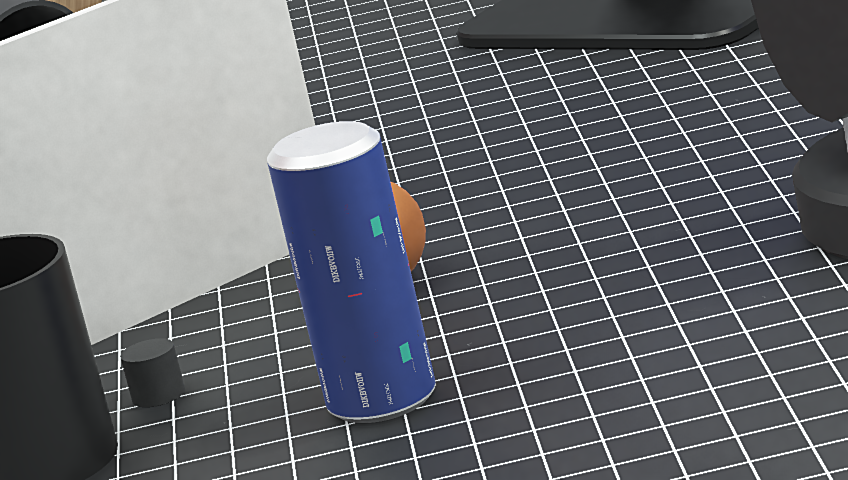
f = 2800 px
1. If I'm looking through this camera, how far away is the can at (352,271) (feet)? Number only.
4.2
2. If I'm looking through this camera, how far away is the cap at (152,372) (feet)? Number only.
4.5
3. If I'm looking through this camera, how far away is the spot at (8,301) (feet)? Number only.
4.2
4. If I'm looking through this camera, how far away is the spot at (72,67) (feet)? Number only.
4.8
5. If I'm looking through this camera, how far away is the spot at (163,88) (feet)? Number only.
4.9
6. If I'm looking through this camera, how far away is the spot at (12,271) (feet)? Number only.
4.4
